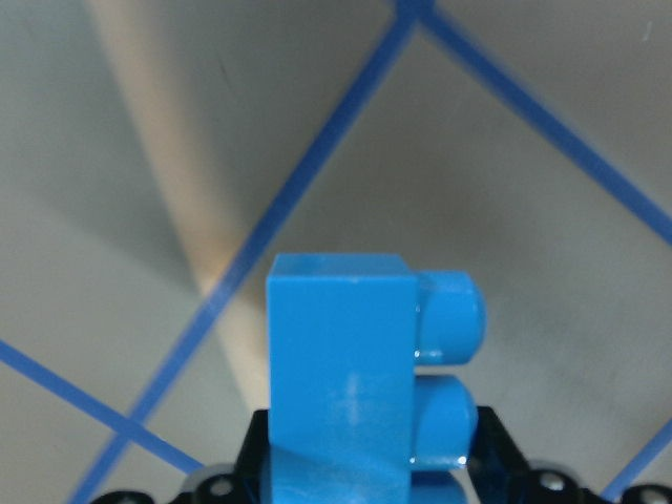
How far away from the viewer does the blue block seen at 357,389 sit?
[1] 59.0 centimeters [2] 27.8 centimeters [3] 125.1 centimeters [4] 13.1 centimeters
4

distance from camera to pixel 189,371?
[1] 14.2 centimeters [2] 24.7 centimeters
2

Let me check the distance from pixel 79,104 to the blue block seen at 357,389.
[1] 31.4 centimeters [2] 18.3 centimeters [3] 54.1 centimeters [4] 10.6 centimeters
2

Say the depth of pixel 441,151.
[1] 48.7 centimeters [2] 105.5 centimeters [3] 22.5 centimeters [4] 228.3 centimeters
3

